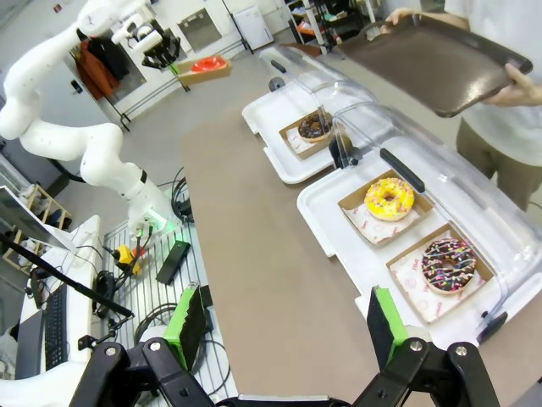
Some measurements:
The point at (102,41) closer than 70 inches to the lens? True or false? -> False.
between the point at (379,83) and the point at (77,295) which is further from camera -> point at (379,83)
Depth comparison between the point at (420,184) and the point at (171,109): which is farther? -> point at (171,109)
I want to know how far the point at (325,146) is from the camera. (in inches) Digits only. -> 29.3
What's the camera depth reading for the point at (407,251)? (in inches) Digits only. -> 19.5
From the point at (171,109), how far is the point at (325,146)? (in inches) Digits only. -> 136.4
